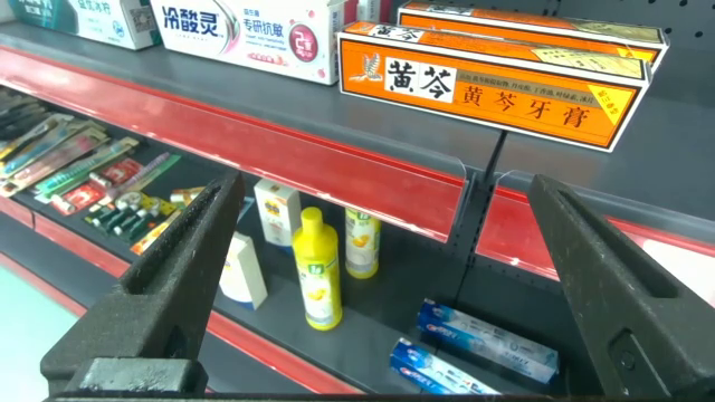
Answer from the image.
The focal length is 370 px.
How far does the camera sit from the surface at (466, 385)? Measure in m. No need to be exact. That's 0.49 meters.
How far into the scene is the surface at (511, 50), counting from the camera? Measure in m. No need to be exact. About 0.23 meters from the camera.
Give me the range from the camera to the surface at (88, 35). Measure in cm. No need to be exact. Around 39 centimeters.
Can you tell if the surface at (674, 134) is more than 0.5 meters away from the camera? No.
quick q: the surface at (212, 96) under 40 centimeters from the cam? Yes.
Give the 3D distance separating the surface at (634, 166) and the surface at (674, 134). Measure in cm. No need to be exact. About 6 centimeters apart.
